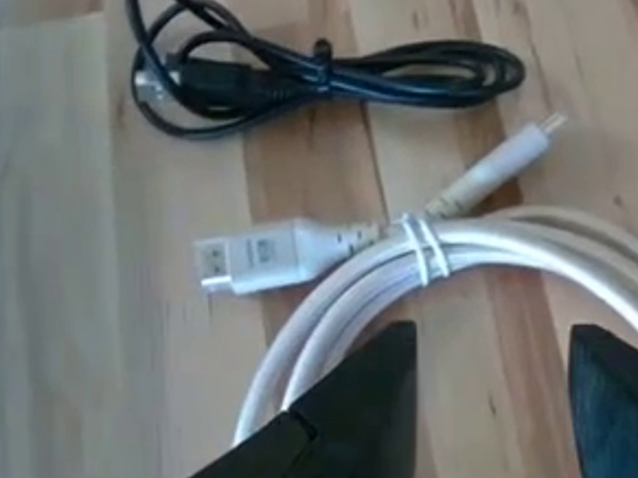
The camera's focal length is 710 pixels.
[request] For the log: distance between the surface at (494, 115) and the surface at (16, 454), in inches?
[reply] 7.3 inches
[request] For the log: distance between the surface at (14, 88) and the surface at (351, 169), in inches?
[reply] 4.9 inches
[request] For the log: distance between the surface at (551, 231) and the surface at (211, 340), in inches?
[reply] 4.3 inches
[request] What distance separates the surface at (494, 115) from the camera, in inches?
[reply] 9.4 inches
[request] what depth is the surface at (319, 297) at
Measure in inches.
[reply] 8.2 inches
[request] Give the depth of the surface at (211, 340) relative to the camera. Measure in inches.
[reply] 9.0 inches
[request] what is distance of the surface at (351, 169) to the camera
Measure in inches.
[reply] 9.5 inches
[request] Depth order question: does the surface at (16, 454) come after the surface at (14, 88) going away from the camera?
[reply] no
